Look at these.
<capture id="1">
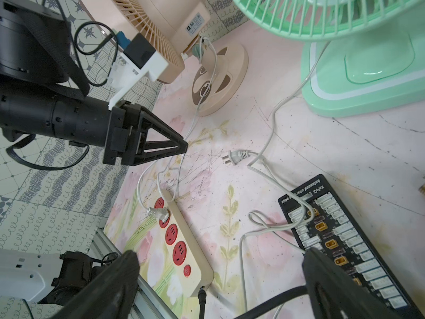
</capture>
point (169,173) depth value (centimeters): 51.7
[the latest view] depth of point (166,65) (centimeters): 22.9
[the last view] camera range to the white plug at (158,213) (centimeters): 38.1
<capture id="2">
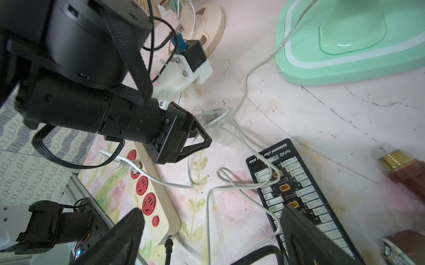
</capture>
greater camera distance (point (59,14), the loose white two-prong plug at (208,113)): loose white two-prong plug at (208,113)
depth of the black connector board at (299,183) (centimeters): 17.9
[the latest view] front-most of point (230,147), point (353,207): point (353,207)
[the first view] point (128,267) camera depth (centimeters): 8.9
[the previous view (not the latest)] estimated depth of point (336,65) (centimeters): 26.2
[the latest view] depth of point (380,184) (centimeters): 15.5
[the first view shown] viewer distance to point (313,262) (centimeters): 8.6
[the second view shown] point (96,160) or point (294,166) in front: point (294,166)
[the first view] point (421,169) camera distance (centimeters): 17.9
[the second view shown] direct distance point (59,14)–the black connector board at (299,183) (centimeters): 25.4
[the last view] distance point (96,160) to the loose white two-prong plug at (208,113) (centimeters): 48.0
